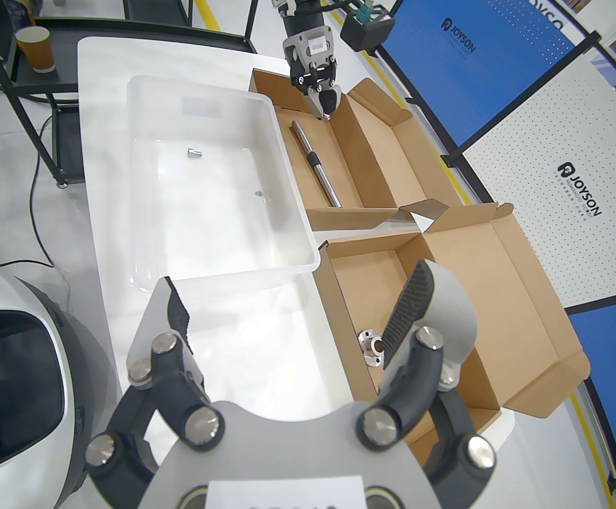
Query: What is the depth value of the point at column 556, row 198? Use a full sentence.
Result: The estimated depth of the point at column 556, row 198 from the camera is 61.1 inches.
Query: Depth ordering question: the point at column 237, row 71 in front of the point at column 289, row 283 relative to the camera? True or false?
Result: false
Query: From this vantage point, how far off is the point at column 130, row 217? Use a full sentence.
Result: The point at column 130, row 217 lies at roughly 12.1 inches from the camera.
